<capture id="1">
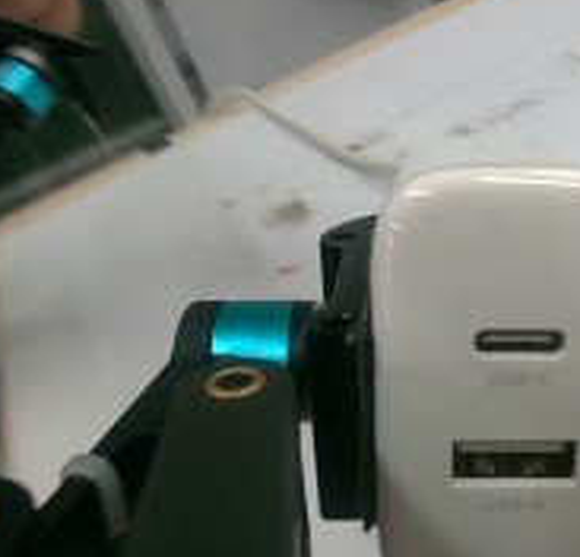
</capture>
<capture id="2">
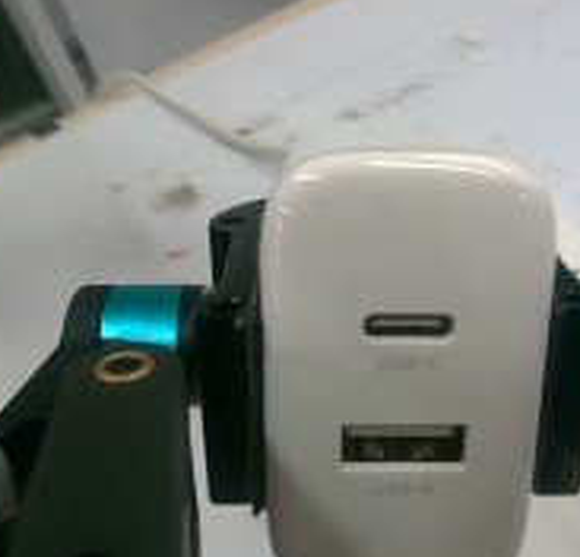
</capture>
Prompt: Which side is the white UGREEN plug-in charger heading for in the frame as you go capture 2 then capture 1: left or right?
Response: right

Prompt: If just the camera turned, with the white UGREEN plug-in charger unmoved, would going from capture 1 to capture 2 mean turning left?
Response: no

